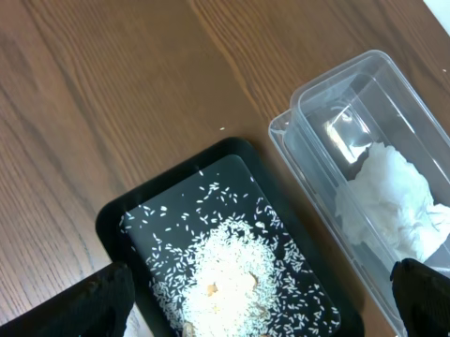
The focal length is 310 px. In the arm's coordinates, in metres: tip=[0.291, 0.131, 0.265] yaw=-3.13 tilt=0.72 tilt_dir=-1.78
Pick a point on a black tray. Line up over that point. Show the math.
Black tray: pixel (156, 195)
Spot straight below the gripper: (214, 251)
Gap right in the image ≈ -0.071 m
Gap up in the image ≈ 0.064 m
Image right, in the arm's axes = (cos(yaw), sin(yaw)) = (cos(-3.13), sin(-3.13)) = (-1.000, -0.012)
Image up, in the arm's axes = (-sin(yaw), cos(yaw)) = (0.012, -1.000)
Move = gap right × image right + gap up × image up = -0.071 × (-1.000, -0.012) + 0.064 × (0.012, -1.000) = (0.072, -0.063) m
Goal = tip + move = (0.291, 0.131) + (0.072, -0.063) = (0.363, 0.068) m
Length of the move = √(0.072² + (-0.063)²) = 0.096 m
Lined up before the move (within 0.02 m)? 0.096 ≥ 0.02, so no
